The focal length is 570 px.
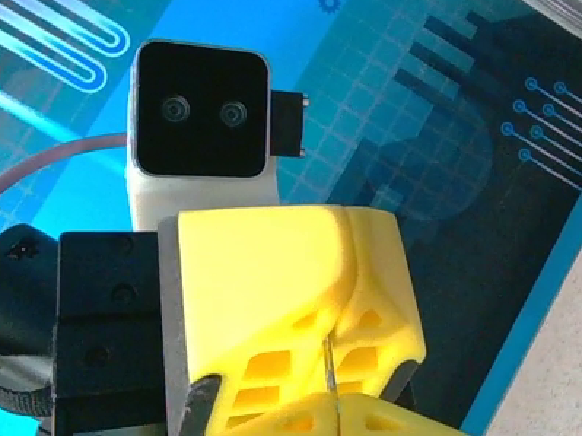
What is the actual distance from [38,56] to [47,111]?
0.070 meters

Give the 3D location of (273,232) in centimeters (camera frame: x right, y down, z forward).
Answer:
(-0.3, 0.3, 10.4)

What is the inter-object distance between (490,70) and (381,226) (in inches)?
29.03

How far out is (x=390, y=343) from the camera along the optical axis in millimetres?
112

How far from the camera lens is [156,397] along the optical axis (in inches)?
6.27

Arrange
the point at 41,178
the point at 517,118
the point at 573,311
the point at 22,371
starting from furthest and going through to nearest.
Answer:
1. the point at 517,118
2. the point at 41,178
3. the point at 573,311
4. the point at 22,371

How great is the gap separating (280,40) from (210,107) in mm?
605

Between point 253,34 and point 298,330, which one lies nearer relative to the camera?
point 298,330

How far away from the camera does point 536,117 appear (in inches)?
30.34

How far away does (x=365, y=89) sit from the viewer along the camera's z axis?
0.757 metres

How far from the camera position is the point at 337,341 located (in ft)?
0.350

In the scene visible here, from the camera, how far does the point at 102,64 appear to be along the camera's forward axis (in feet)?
2.402

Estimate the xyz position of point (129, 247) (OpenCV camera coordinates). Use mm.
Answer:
(-46, 8, 166)

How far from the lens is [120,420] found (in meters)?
0.156

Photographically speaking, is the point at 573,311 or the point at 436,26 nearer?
the point at 573,311

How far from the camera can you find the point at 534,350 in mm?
655

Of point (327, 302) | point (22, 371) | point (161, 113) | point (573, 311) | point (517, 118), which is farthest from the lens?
point (517, 118)

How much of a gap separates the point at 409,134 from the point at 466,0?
0.208 m

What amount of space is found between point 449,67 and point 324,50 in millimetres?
174

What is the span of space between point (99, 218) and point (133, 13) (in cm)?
26.3

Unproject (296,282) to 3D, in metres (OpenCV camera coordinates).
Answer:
(0.001, 0.011, 0.099)

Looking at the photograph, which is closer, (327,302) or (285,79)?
(327,302)

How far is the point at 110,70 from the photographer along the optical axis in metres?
0.733
